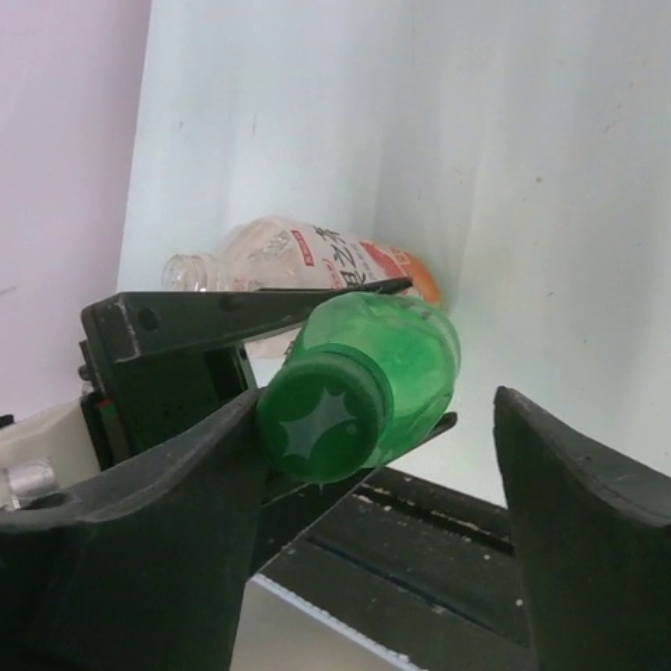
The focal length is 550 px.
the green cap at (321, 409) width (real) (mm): 28
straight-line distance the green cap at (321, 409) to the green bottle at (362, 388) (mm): 10
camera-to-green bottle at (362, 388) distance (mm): 122
